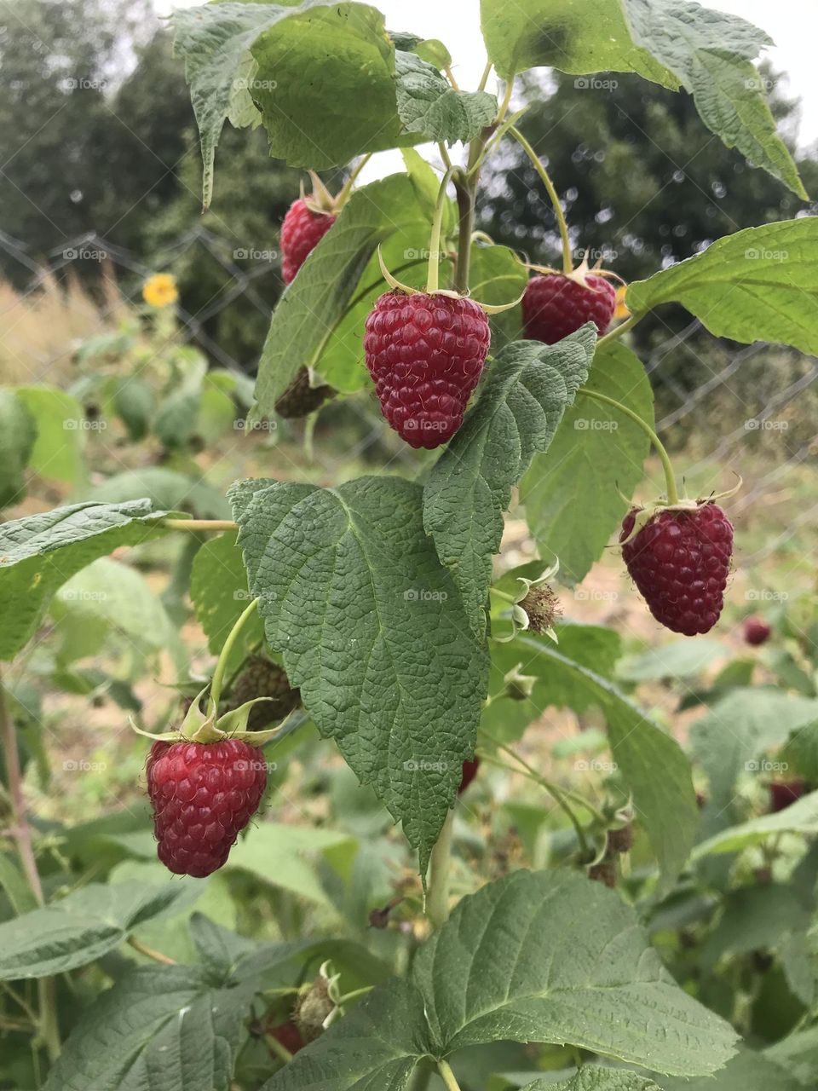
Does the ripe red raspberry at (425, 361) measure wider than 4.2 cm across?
nope
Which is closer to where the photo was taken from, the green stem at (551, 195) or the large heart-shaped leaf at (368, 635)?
the large heart-shaped leaf
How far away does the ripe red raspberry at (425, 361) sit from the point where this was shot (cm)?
20.0 cm
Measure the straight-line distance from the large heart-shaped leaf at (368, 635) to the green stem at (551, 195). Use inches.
3.6 in
